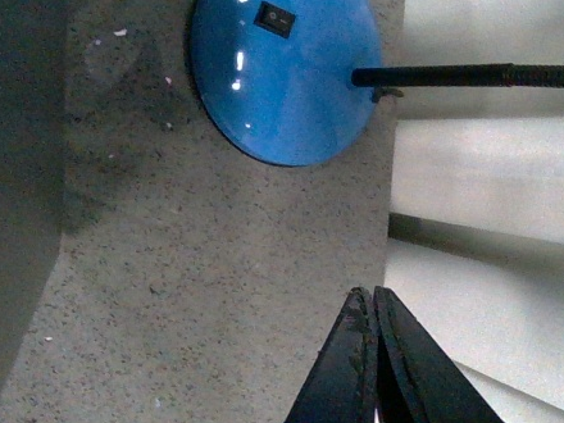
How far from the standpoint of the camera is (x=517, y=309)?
305 millimetres

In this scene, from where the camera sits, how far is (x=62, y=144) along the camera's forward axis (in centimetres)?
25.5

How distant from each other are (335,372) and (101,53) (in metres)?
0.237

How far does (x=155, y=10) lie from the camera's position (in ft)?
0.899

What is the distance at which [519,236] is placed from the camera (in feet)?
1.018

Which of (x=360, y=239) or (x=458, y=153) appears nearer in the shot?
(x=458, y=153)

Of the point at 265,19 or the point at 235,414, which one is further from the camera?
the point at 235,414

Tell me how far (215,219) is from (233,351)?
8.7cm

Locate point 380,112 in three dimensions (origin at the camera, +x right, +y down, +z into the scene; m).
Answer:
(0.073, -0.074, 0.374)

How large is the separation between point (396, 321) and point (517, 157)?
9.89 inches

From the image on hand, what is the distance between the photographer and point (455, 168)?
33.7 centimetres

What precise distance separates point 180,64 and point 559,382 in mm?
273

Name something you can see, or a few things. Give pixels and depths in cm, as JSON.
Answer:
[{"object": "thin black stem", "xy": [546, 78], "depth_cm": 21.4}]

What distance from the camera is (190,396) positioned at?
317mm

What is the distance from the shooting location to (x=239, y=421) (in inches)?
13.35

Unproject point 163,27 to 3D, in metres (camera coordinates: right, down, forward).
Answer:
(-0.064, -0.100, 0.278)

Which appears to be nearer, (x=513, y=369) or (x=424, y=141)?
(x=513, y=369)

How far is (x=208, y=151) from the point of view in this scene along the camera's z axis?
0.992 ft
